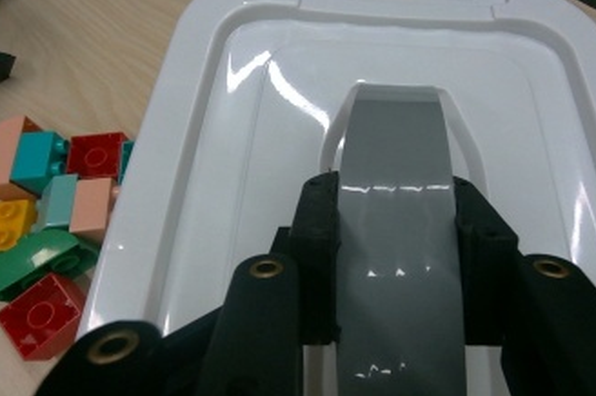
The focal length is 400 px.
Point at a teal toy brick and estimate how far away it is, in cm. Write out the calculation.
Pixel: (40, 151)
Edges: (32, 192), (48, 132)
Apparent span = sqrt((48 - 32)**2 + (192 - 132)**2) = 62 px
Physical span ~ 3.7 cm
Depth = focal length * physical span / apparent span = 400 * 3.7 / 62 = 23.9 cm
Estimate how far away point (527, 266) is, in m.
0.07
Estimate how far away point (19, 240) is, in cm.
21.2
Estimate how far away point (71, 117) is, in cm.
28.1
